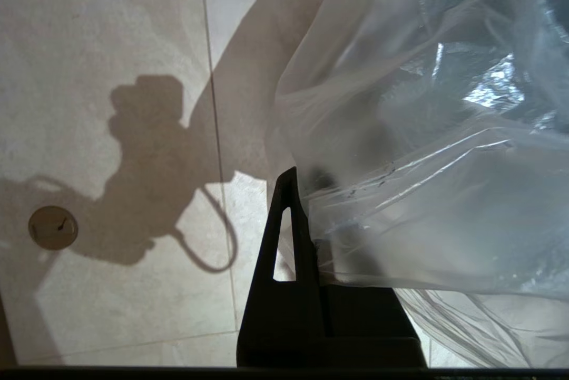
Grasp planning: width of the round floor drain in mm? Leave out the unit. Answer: 61
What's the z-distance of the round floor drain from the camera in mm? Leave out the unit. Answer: 445
